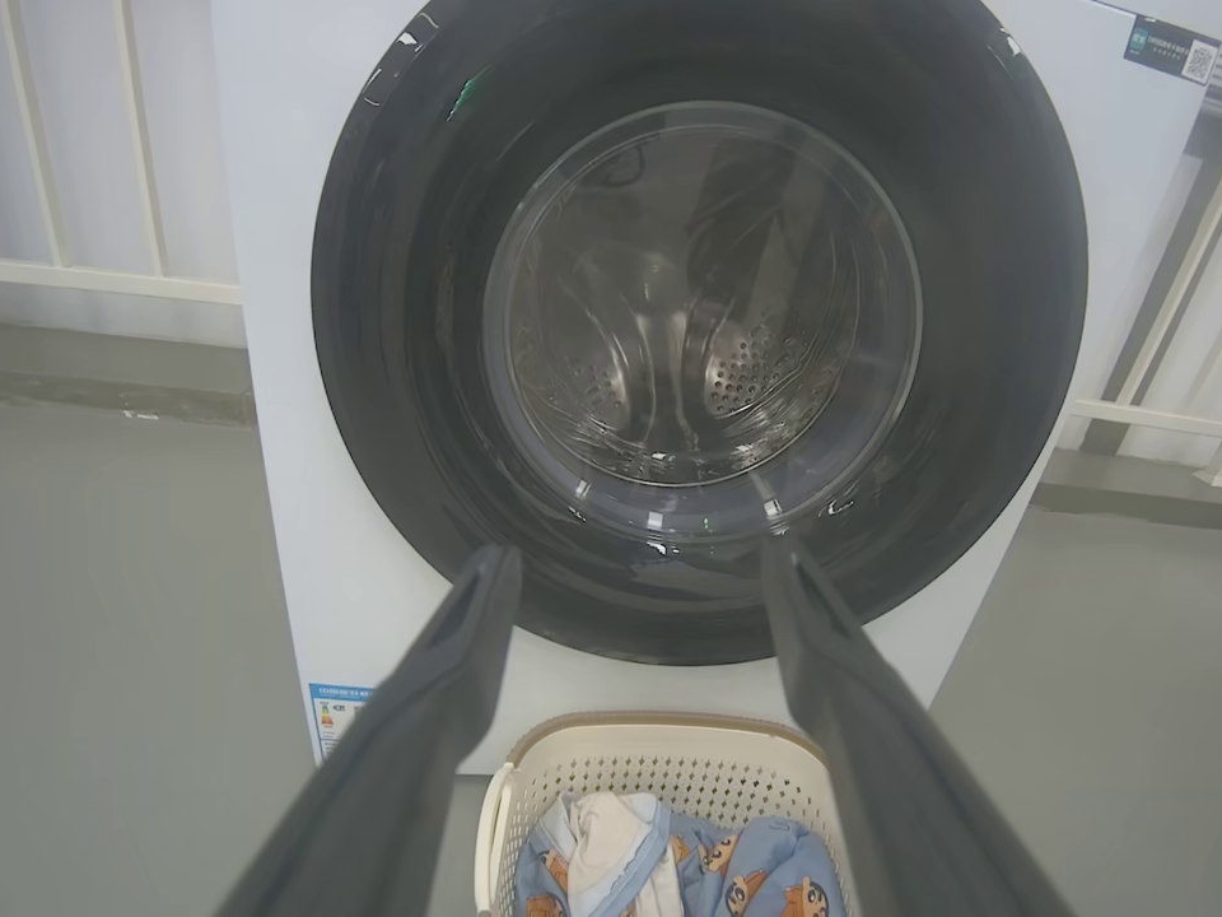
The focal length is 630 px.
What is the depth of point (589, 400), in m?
0.480
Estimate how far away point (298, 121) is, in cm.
34.9
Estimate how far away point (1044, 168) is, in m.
0.349
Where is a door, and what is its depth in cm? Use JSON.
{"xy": [989, 317], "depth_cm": 40.1}
